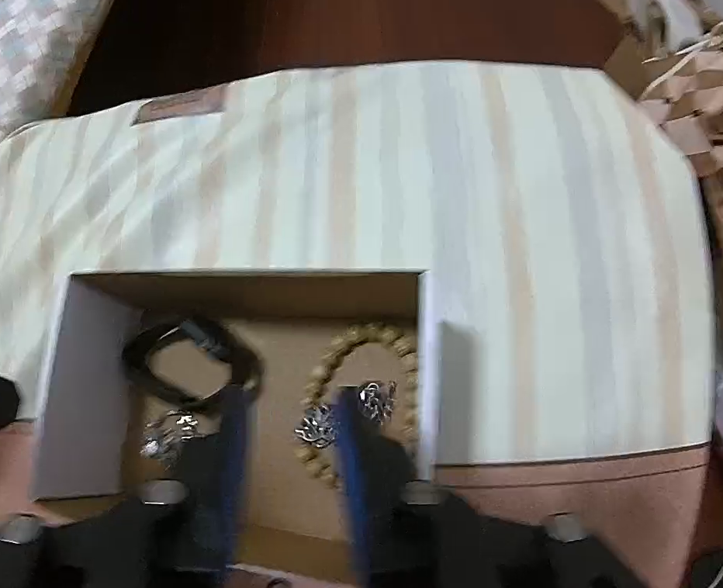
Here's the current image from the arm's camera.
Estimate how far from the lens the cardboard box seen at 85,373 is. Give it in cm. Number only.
21.6
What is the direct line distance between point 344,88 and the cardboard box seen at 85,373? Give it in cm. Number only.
23.2
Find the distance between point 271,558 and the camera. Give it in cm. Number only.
16.9
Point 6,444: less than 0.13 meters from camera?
no
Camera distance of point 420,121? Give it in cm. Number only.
27.4
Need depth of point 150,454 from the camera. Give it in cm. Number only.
24.2
